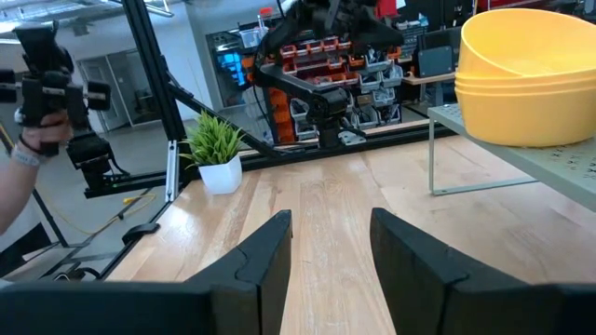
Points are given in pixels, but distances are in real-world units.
Report the point-to-point distance between the spot at (299,115) and the spot at (442,100). Roughly is fine. Tell me briefly. Roughly 120 cm.
Report the point-to-point distance between the spot at (209,196) and the spot at (194,173). Roughly is fine. Tell me briefly. Roughly 14 cm.
Report the point-to-point distance between the spot at (343,24) and the spot at (159,156). Roughly is fine. Tell me briefly. Roughly 359 cm.
The spot at (343,24) — depth? Roughly is fine. Tell me briefly. Roughly 54 cm from the viewpoint.
What's the difference between how far the spot at (159,156) is and how far the spot at (209,196) is from the camera? Roughly is fine. Tell me briefly. 303 cm.
